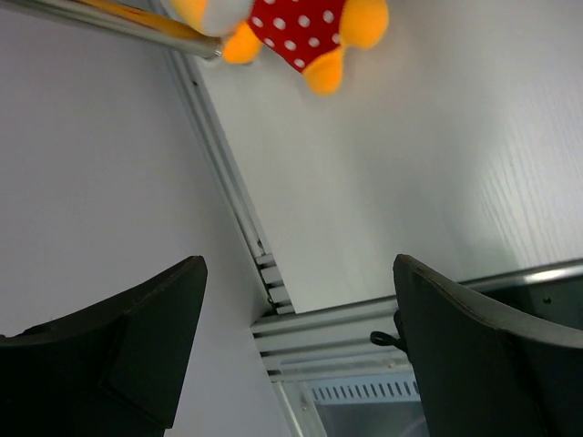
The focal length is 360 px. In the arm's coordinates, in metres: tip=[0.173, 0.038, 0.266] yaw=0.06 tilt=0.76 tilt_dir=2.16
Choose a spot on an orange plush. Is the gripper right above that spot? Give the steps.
Orange plush: at (311, 32)
Spot straight below the gripper: (407, 186)
Error right in the picture ≈ -0.072 m
Error up in the picture ≈ 0.138 m
Picture right, in the arm's axes = (cos(yaw), sin(yaw)) = (cos(0.06), sin(0.06)) = (0.998, 0.060)
Picture up, in the arm's axes = (-sin(yaw), cos(yaw)) = (-0.060, 0.998)
Move = error right × picture right + error up × picture up = -0.072 × (0.998, 0.060) + 0.138 × (-0.060, 0.998) = (-0.080, 0.133) m
Goal = tip + move = (0.173, 0.038) + (-0.080, 0.133) = (0.093, 0.171) m
Length of the move = √((-0.080)² + 0.133²) = 0.155 m
Lined up (within 0.02 m)? 0.155 ≥ 0.02, so no
